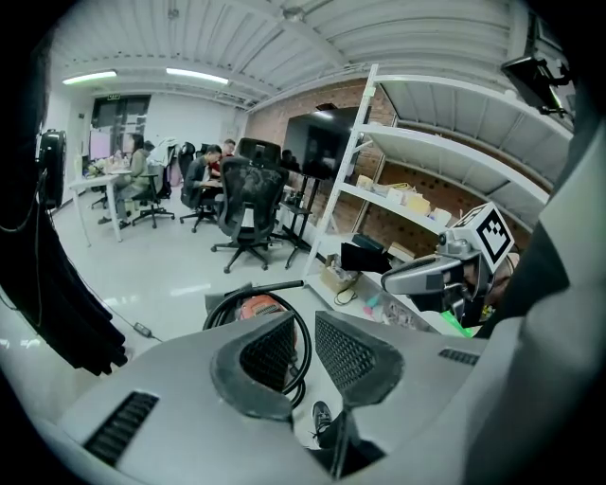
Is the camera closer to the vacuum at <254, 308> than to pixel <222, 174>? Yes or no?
Yes.
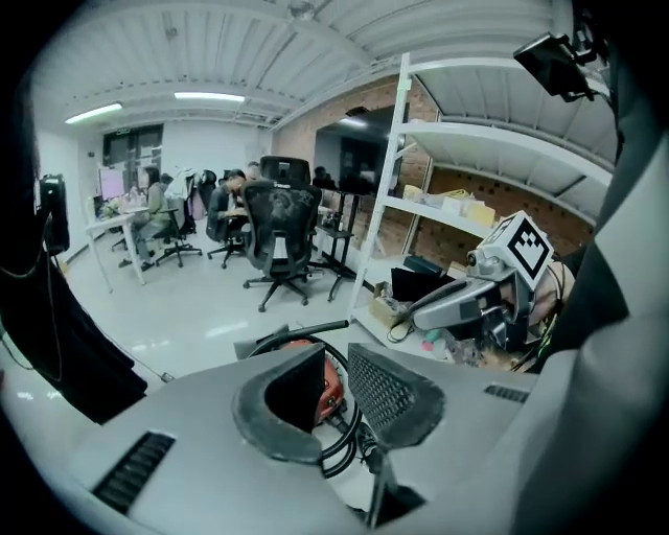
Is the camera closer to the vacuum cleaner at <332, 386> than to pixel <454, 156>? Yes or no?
Yes.
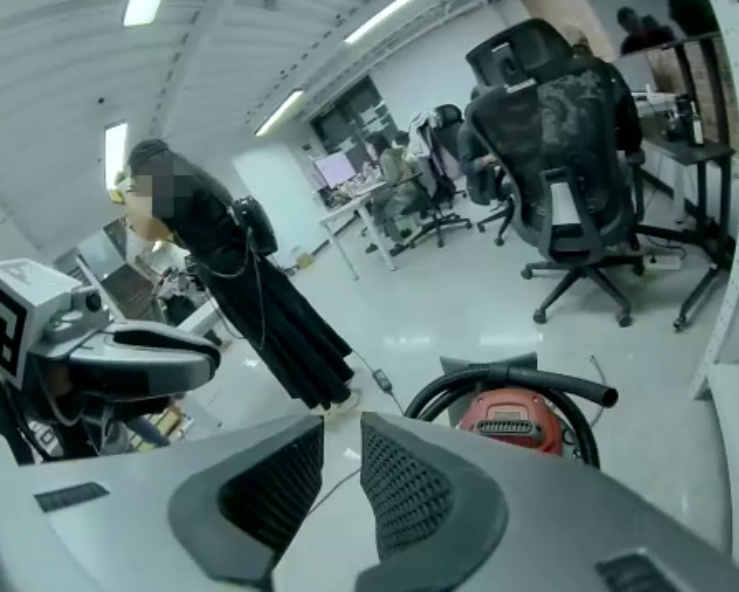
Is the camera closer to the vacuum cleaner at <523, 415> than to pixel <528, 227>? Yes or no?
Yes.
